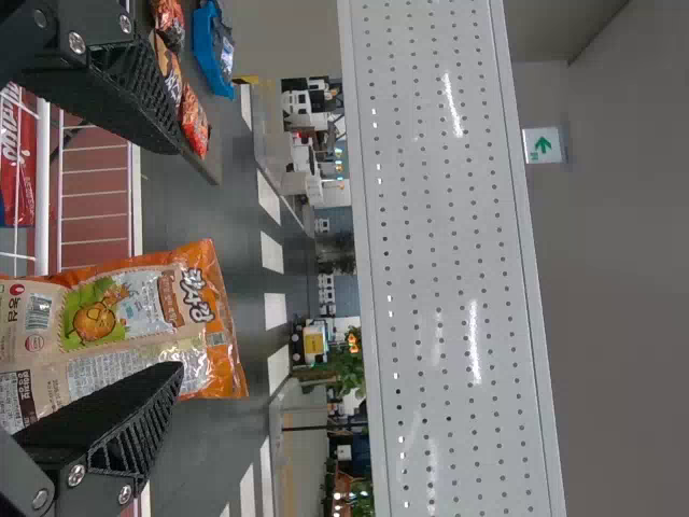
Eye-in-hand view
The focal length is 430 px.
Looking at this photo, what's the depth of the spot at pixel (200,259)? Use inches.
Around 17.6in.
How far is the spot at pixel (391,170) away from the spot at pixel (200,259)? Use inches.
Around 8.8in.
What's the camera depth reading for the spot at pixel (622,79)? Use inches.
Around 77.4in.
